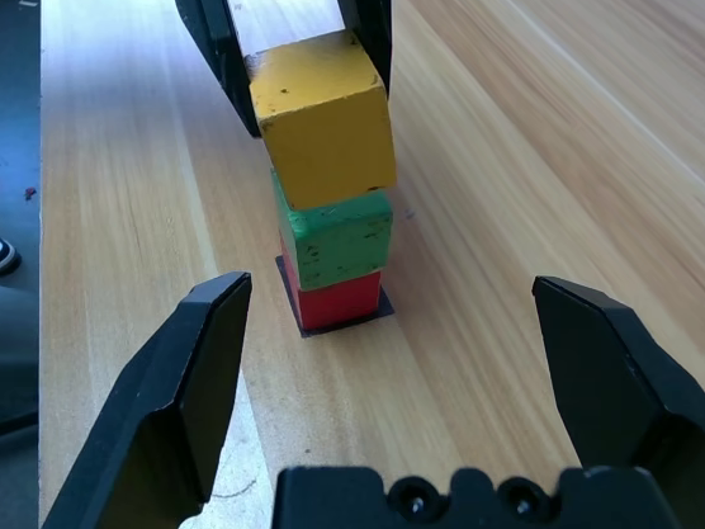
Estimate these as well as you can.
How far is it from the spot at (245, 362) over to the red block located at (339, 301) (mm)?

54 mm.

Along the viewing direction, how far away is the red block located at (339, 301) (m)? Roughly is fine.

0.24 m.

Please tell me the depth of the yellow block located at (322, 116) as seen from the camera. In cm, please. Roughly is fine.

15 cm.

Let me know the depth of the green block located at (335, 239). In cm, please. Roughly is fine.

20 cm.

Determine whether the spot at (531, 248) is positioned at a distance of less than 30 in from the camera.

Yes.

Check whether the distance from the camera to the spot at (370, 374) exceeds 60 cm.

No.

